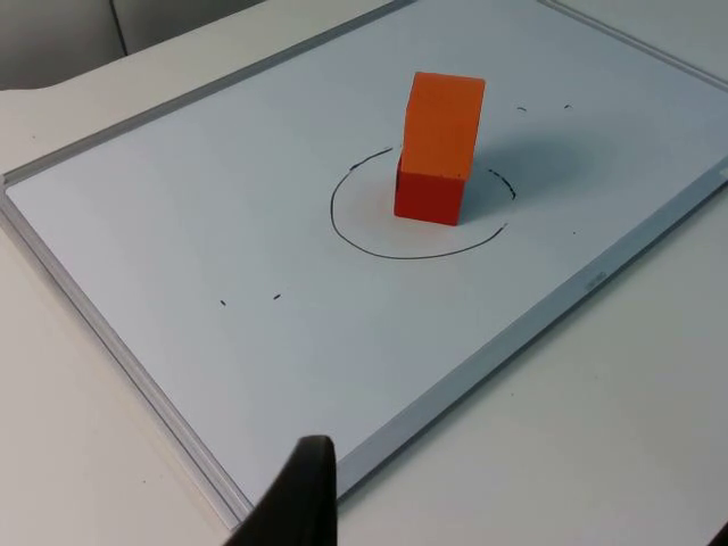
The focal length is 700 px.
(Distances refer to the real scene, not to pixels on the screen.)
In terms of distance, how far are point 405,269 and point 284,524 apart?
0.425 m

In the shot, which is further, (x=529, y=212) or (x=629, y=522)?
(x=529, y=212)

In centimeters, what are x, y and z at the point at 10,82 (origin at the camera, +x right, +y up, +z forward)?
(-36.2, 20.7, 71.4)

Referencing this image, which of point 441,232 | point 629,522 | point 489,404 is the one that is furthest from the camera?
point 441,232

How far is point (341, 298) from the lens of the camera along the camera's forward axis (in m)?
0.487

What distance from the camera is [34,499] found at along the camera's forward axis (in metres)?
0.400

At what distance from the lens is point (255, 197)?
55.6 cm

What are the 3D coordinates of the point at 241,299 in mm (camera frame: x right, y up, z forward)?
(-88, -10, 487)

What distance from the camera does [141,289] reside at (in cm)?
49.5

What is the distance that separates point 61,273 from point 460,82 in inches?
12.33

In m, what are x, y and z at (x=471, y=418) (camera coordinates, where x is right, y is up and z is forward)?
(0.065, -0.082, 0.434)

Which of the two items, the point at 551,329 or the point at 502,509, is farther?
the point at 551,329

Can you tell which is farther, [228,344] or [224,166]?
[224,166]

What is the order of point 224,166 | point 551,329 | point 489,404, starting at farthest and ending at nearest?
1. point 224,166
2. point 551,329
3. point 489,404

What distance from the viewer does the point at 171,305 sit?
485 mm

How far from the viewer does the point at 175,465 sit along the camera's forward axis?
0.411 m

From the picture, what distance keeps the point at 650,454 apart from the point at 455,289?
0.162 m

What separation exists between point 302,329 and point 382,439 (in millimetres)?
97

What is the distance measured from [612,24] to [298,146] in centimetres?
38.1

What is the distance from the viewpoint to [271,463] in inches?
16.11

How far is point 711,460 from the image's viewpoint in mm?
417

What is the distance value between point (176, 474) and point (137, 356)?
90mm

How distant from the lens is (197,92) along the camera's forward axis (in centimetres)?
64.9
